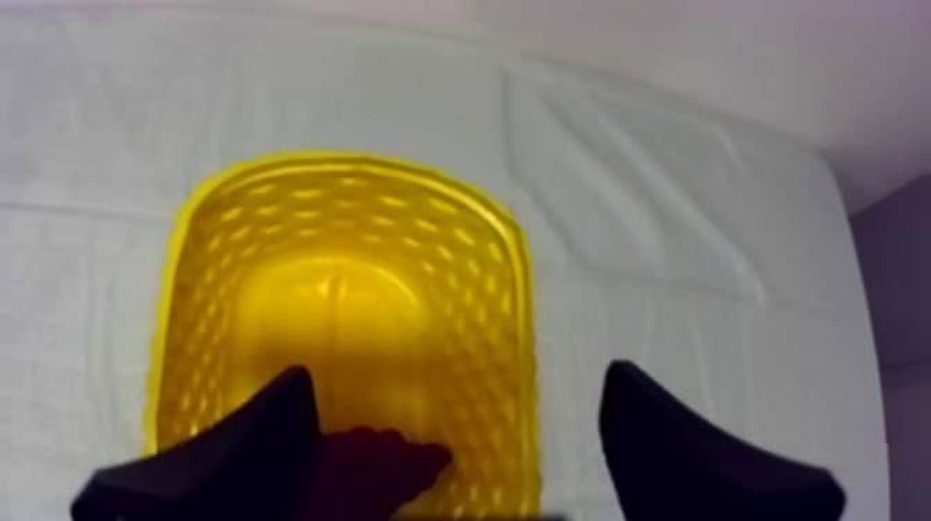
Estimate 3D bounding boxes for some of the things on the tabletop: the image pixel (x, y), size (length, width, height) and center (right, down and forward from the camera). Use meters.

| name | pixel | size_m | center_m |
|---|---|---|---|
| yellow plastic basket | [403, 291] | [0.187, 0.182, 0.113] | [-0.066, 0.048, 0.295] |

